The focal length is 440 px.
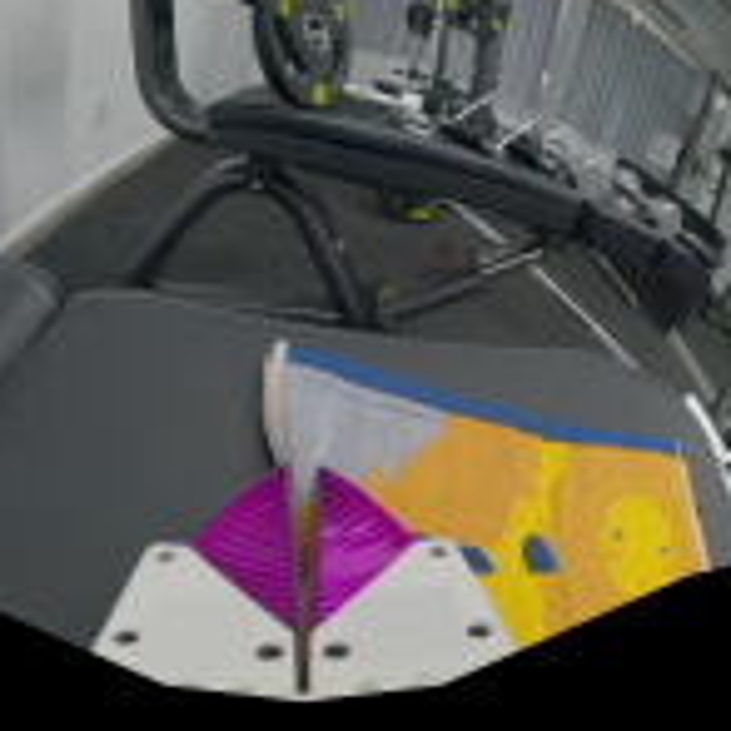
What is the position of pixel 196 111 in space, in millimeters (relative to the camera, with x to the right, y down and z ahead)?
(-297, -455, 646)

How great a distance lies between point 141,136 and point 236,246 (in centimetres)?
83.3

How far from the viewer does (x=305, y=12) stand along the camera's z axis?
1.627 ft

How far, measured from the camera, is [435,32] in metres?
2.596

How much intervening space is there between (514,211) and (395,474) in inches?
23.37

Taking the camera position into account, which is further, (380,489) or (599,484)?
(599,484)

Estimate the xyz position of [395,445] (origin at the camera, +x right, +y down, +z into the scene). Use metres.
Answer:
(0.017, 0.044, 0.237)

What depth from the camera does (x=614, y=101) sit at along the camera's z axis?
12.369 ft

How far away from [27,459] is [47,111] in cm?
125.0

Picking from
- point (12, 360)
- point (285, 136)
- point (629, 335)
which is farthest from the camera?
point (629, 335)

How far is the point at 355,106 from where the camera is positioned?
630 millimetres

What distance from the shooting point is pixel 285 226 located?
1560mm

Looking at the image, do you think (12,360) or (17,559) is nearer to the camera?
(17,559)

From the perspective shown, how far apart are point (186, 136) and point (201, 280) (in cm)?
59.5

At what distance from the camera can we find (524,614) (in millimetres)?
176

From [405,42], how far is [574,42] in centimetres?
192.8

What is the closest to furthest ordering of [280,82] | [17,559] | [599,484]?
[17,559] → [599,484] → [280,82]

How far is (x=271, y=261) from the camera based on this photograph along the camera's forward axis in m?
1.364

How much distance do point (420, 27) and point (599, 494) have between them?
349.9 cm

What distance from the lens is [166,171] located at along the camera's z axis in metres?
1.604

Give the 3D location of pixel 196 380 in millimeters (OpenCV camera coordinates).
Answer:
(-96, 10, 238)

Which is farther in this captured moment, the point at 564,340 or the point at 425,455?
the point at 564,340

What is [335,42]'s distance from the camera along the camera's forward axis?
0.583m
